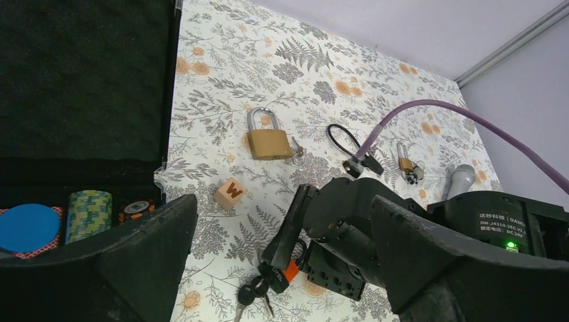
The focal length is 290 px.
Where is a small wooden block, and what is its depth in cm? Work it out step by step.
Location: (231, 191)
Edges: (220, 203), (239, 184)
Apparent size = sqrt((239 - 220)^2 + (203 - 184)^2) = 27 px
Actual size ≈ 3.8 cm
Depth = focal length * actual size / apparent size = 290 * 3.8 / 27 = 40.8 cm
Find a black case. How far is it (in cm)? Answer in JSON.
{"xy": [88, 51], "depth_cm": 26.1}
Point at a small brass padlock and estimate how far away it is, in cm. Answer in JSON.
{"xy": [269, 144], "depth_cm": 47.3}
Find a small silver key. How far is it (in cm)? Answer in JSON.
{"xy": [245, 296], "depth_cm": 36.2}
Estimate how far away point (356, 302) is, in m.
0.439
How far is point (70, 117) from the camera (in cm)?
29.0
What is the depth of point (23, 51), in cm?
24.6
